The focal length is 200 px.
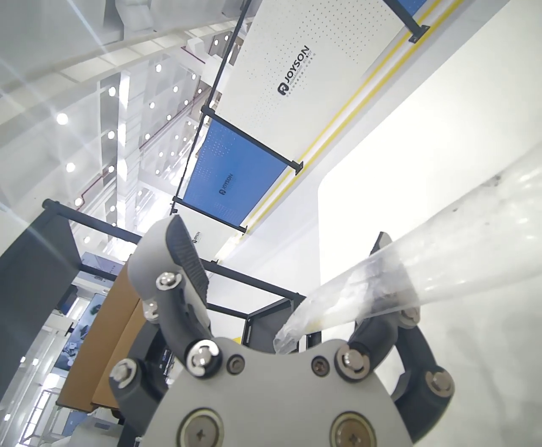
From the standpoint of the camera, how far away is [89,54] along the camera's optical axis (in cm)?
317.6

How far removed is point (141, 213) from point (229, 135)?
13.649 ft

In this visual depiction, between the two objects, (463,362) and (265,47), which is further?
(265,47)

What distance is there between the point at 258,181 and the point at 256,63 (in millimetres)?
1156

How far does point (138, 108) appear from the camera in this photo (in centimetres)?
435.8

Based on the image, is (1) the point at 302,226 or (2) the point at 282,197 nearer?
(1) the point at 302,226

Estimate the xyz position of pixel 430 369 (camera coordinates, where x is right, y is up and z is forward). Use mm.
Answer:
(52, -50, 64)

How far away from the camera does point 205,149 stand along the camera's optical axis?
2.14m

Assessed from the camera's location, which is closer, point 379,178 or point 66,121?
point 379,178

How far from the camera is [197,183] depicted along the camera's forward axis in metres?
2.49

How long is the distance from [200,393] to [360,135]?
1696 millimetres

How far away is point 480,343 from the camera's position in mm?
115

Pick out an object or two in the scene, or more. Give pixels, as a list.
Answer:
- clear tape strip (444,262)

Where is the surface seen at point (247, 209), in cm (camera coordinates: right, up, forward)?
(-37.7, 19.8, 277.8)

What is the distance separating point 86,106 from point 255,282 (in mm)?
5086

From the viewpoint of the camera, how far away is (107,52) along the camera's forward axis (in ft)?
11.09

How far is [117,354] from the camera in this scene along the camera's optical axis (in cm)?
34.7

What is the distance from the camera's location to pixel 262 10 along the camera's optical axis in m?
1.32
